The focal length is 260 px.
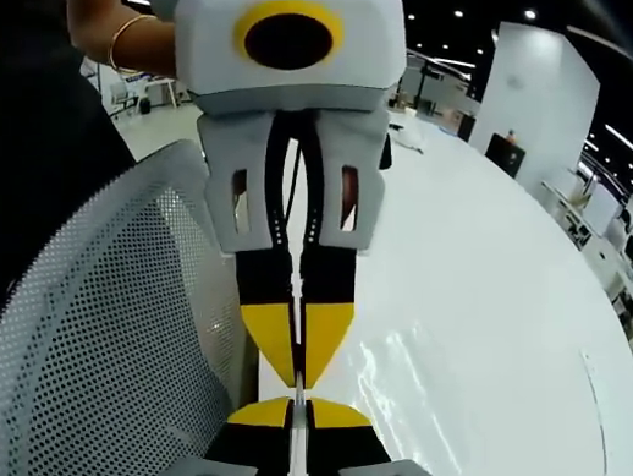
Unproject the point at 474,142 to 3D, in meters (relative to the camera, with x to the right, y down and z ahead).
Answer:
(1.908, -1.216, 2.554)

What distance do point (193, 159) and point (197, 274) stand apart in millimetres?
112

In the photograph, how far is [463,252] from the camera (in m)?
0.396

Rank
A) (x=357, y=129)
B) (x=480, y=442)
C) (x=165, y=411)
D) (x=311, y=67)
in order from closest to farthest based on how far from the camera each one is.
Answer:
(x=311, y=67) → (x=357, y=129) → (x=165, y=411) → (x=480, y=442)

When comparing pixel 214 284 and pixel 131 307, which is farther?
pixel 214 284

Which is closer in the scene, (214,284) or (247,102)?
(247,102)

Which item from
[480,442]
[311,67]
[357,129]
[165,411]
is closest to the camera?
[311,67]

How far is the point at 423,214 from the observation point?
0.462m

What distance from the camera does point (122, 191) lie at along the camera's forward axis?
146mm

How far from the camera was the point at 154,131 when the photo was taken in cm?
300.2

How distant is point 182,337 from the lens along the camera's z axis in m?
0.171

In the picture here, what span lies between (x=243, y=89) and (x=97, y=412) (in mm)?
175

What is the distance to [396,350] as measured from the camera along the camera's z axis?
23.5cm

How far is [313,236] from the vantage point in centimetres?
10.5

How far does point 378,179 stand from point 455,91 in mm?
6360

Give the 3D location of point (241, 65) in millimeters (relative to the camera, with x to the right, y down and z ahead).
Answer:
(-22, -55, 65)

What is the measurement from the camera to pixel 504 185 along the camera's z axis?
2.852ft

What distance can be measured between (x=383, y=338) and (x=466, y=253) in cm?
25.6

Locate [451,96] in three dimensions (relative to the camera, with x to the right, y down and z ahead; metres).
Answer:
(3.058, -3.306, 4.628)

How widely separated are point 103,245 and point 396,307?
0.943ft

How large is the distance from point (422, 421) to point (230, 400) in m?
0.176

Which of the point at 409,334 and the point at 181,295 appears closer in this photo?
the point at 181,295

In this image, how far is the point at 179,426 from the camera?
0.123 meters
